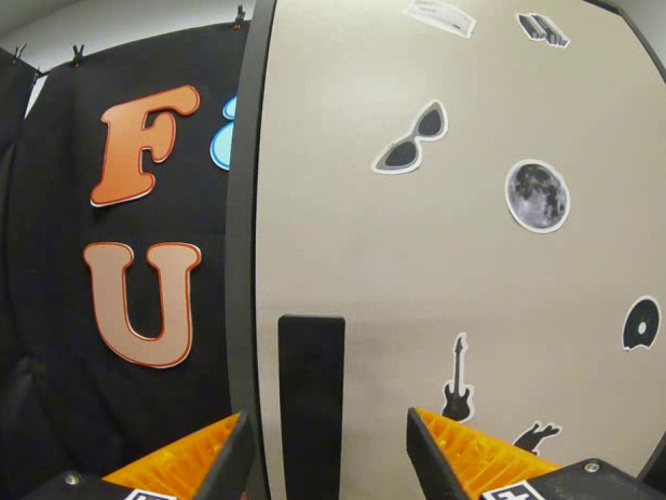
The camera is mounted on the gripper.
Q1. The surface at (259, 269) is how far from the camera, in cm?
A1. 18.0

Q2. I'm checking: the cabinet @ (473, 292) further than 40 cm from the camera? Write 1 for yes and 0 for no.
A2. 0

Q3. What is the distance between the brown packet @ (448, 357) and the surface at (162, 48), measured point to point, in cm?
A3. Not in this picture.

